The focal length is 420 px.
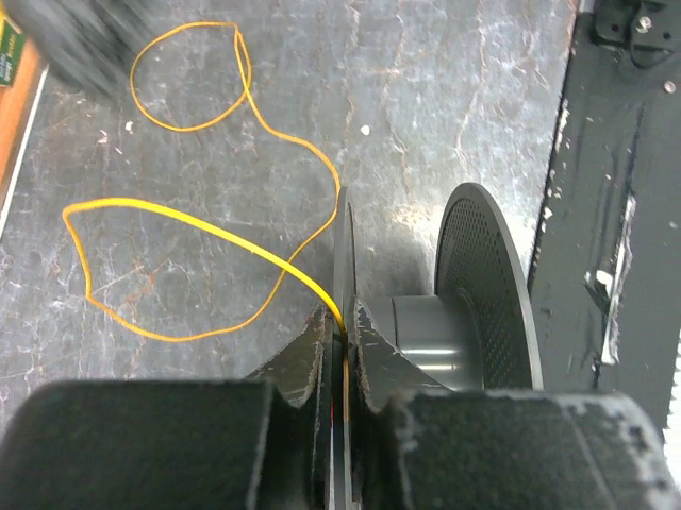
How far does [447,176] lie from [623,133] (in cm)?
14.4

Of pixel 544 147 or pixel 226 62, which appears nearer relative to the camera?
pixel 544 147

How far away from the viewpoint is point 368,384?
0.247ft

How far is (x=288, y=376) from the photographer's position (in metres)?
0.08

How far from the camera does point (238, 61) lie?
35.6 cm

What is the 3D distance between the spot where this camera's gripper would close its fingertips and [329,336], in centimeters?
3.8

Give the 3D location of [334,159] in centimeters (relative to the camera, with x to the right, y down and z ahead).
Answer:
(-1.0, -7.9, 34.3)

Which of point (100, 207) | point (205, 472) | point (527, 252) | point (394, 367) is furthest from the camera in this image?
point (100, 207)

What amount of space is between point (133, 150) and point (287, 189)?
5.47 inches

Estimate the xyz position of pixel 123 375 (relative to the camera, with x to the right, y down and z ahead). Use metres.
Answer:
(-0.181, 0.097, 0.335)

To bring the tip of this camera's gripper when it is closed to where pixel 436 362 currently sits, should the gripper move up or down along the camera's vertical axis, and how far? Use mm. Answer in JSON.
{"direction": "down", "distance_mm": 29}

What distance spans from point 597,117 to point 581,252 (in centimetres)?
11.1

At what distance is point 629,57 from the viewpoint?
33.5cm

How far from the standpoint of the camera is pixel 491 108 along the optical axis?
340mm

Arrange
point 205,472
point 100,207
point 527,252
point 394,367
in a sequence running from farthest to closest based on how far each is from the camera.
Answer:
point 100,207
point 527,252
point 394,367
point 205,472

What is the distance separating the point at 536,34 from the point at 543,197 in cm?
13.8

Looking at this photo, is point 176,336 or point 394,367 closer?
point 394,367

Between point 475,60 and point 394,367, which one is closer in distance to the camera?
point 394,367

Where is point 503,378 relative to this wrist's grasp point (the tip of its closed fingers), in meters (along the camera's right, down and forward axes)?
(0.063, 0.028, 0.012)

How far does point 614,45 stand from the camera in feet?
1.10

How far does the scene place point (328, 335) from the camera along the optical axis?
10.9 centimetres

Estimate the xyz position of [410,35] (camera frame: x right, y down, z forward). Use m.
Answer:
(0.053, -0.186, 0.350)

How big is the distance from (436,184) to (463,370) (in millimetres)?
188

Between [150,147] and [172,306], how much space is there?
0.450 ft

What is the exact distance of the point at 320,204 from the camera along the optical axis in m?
0.34

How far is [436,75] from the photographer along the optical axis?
34.5cm

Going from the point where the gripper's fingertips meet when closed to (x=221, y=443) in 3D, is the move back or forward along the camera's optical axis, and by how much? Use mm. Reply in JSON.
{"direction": "back", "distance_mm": 110}
